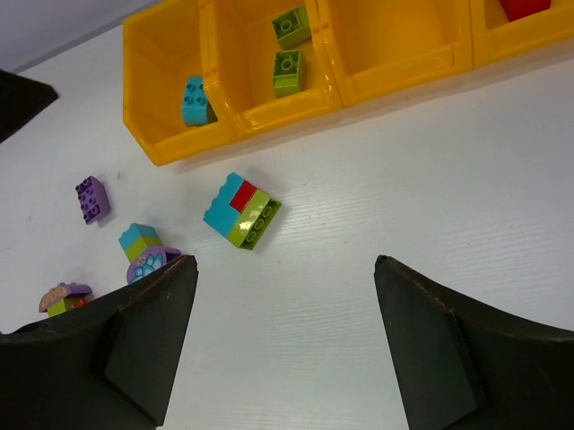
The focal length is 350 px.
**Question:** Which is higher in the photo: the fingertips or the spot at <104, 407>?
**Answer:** The fingertips

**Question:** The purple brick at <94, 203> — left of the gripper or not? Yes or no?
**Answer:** Yes

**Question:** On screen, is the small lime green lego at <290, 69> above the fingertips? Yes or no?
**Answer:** Yes

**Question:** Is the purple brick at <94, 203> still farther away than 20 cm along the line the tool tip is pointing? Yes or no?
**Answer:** Yes

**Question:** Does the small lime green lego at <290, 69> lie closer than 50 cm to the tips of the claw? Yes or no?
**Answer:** Yes

